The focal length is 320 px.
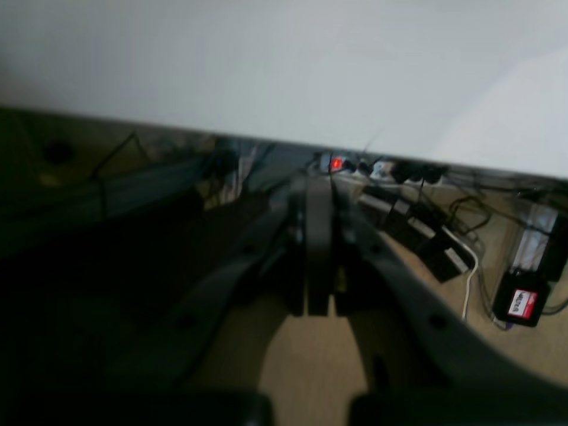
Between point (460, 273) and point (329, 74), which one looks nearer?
point (329, 74)

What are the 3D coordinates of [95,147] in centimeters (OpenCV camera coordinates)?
(-60.9, -21.5, 111.3)

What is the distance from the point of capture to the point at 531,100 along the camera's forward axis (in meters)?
0.133

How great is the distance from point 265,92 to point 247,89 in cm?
1.0

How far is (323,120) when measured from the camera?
16.2 centimetres

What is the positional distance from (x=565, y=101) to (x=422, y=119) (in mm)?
61

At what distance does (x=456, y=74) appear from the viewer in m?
0.140

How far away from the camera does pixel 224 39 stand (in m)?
0.168

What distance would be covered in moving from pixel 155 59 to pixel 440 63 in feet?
0.478

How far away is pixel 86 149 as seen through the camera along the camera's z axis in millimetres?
1131

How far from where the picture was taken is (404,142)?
0.503 ft

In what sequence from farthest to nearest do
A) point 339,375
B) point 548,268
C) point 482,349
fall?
point 339,375 > point 548,268 > point 482,349

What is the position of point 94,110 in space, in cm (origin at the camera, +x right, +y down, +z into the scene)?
(-10.7, -5.9, 19.5)

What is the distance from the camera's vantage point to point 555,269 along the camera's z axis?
26.49 inches

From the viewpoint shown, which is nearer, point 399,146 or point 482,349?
point 482,349

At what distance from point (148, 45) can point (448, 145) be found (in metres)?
0.164

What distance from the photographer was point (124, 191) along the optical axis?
48.5cm

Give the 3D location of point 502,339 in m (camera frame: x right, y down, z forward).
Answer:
(0.598, 0.348, 0.816)

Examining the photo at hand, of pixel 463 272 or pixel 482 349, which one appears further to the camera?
pixel 463 272

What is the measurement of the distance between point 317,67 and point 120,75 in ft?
0.361

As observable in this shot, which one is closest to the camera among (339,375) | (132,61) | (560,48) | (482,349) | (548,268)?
(482,349)

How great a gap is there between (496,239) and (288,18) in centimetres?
82.1

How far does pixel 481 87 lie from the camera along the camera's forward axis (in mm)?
138
